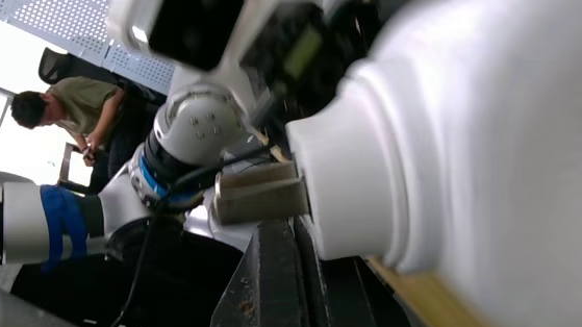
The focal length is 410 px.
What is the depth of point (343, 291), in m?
0.064
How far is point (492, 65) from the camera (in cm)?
6.2
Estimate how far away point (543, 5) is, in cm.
6.1
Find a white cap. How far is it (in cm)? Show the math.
Position in the image: (344, 147)
Opposite edges: (332, 104), (371, 254)
Size in pixels = √((371 - 332)² + (254 - 104)²) = 155 px
Actual size ≈ 2.7 cm
Depth = focal length · actual size / size in pixels = 410 · 2.7 / 155 = 7.1 cm
